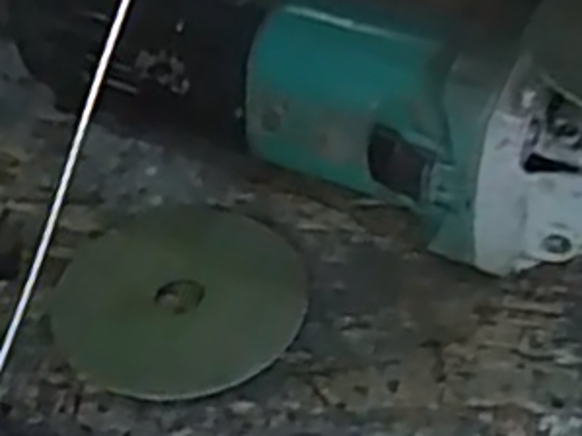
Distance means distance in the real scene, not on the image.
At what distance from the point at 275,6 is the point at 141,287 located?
0.103 meters

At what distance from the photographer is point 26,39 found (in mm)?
452

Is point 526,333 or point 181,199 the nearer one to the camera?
point 526,333

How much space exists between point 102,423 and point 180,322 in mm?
41

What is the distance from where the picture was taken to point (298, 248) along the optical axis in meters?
0.426

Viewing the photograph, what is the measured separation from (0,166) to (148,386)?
0.117 metres

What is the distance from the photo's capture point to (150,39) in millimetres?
421

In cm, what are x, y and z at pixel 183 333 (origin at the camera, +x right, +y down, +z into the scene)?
(-3.4, 3.7, 39.9)

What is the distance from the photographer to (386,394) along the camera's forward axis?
381 mm

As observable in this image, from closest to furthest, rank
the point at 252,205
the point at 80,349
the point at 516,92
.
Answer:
the point at 516,92 → the point at 80,349 → the point at 252,205

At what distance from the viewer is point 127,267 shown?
422 mm

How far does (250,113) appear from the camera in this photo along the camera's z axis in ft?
1.368

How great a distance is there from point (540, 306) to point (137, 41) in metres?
0.160

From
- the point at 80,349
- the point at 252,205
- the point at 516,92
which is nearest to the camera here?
the point at 516,92

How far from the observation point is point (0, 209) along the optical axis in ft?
1.462

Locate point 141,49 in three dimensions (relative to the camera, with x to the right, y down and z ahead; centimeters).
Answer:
(-5.1, -5.7, 42.5)

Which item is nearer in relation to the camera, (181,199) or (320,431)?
(320,431)

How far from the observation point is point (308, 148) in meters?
0.410

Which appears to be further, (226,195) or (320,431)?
(226,195)

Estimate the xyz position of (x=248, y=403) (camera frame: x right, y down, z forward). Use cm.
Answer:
(-1.3, 5.6, 38.0)

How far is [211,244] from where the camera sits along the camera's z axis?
428mm

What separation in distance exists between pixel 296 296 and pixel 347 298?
16 millimetres
